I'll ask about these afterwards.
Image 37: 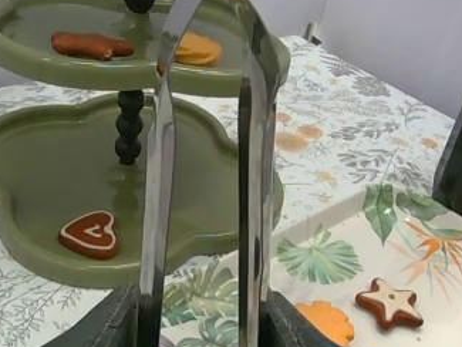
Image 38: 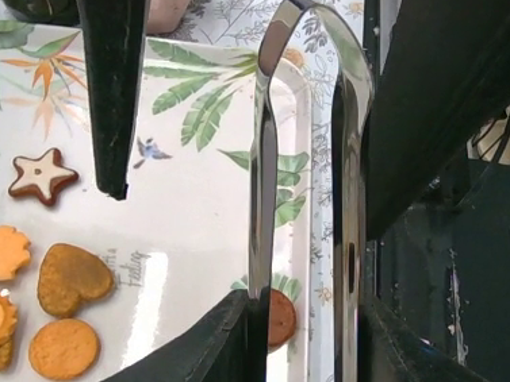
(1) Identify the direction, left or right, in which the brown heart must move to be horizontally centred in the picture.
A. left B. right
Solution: B
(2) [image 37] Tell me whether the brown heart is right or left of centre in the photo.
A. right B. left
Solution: B
